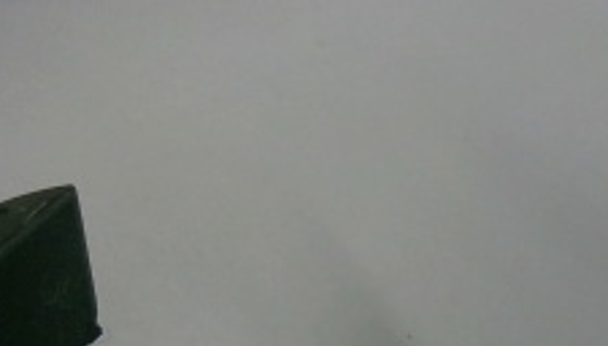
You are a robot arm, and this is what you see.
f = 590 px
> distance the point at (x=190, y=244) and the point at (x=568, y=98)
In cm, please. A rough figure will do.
15 cm.
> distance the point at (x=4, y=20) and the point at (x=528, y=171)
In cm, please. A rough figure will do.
25 cm.
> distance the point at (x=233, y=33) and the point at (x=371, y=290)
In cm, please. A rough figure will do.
14 cm.
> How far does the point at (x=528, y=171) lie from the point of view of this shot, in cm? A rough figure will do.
21 cm.
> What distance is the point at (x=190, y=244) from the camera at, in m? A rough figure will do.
0.20 m.
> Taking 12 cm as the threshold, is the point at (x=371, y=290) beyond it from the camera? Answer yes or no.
Yes.
